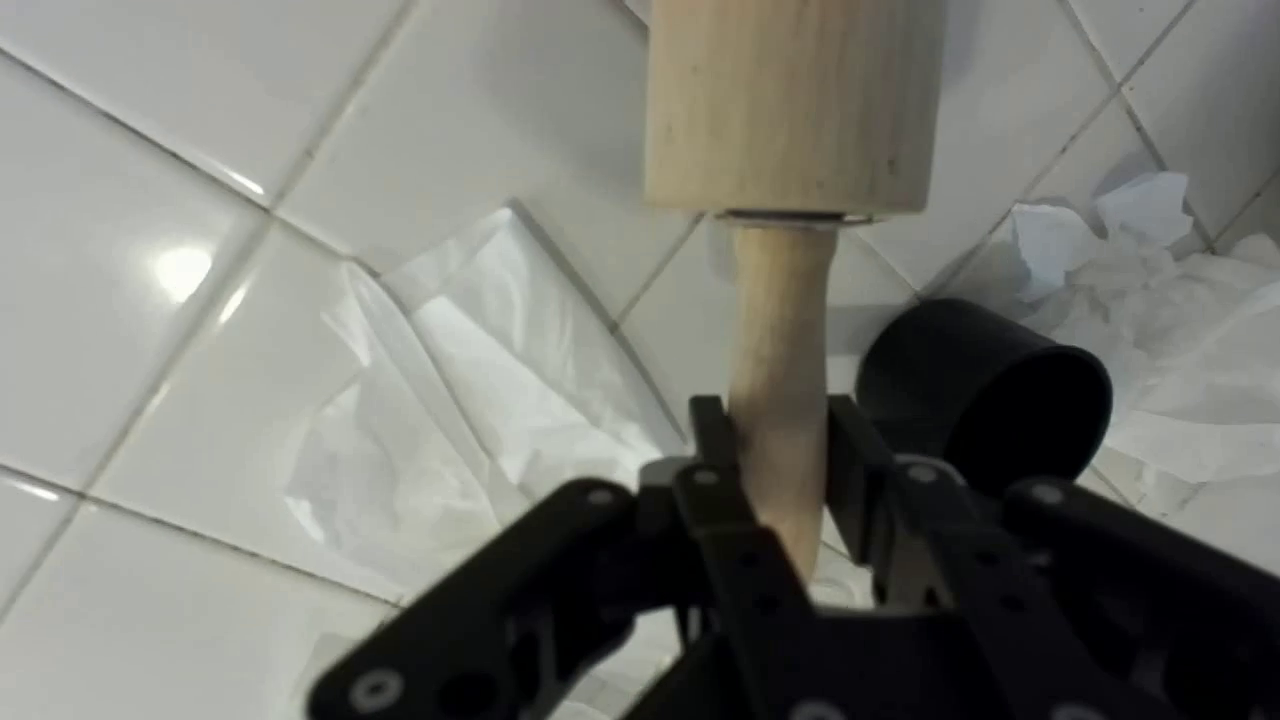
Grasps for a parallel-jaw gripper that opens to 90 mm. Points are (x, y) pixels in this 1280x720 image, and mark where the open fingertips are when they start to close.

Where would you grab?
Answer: [[274, 530], [355, 500]]

